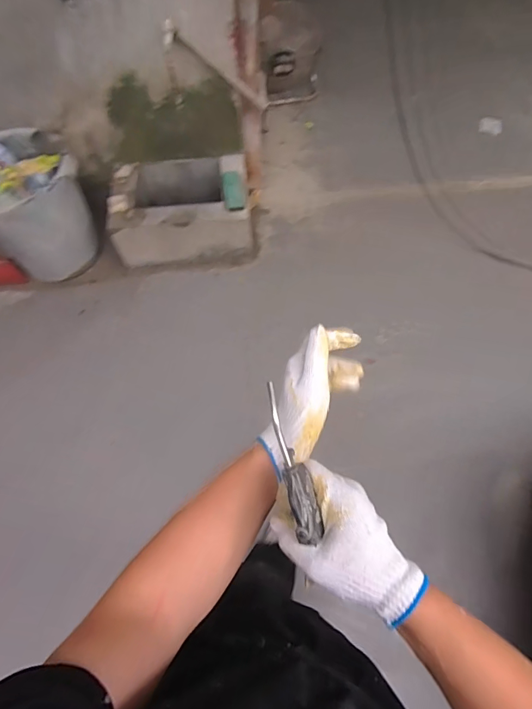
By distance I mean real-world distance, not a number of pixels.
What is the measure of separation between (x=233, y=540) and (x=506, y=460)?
1362 millimetres

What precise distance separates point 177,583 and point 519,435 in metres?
1.449

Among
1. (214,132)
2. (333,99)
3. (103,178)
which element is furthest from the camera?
(333,99)

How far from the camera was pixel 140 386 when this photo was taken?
173.0 centimetres

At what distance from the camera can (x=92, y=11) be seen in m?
1.264

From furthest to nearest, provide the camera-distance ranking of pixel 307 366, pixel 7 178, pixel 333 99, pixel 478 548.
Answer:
pixel 333 99 > pixel 7 178 > pixel 478 548 > pixel 307 366

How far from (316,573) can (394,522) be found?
127.0cm

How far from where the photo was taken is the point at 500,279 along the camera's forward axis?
1.888 metres

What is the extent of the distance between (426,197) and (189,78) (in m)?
1.139

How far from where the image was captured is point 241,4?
1.319m

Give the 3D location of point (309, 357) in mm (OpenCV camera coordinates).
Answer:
(48, 3, 436)

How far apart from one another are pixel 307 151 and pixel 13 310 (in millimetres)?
1671

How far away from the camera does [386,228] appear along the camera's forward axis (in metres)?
1.916

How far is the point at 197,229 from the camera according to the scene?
1.687 meters

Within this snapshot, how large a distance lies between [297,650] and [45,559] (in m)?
2.309

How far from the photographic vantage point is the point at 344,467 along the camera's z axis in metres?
1.605

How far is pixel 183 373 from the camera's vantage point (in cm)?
177.0

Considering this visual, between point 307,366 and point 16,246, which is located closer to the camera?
point 307,366

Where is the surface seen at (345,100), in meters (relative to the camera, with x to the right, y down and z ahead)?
(0.451, -1.438, 2.216)

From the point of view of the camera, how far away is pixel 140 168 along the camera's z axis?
1.726m

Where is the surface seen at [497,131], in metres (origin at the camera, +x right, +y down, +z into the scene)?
(1.220, -1.174, 2.066)

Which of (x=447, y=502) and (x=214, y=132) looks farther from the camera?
(x=214, y=132)

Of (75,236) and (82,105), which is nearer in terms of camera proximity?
(82,105)
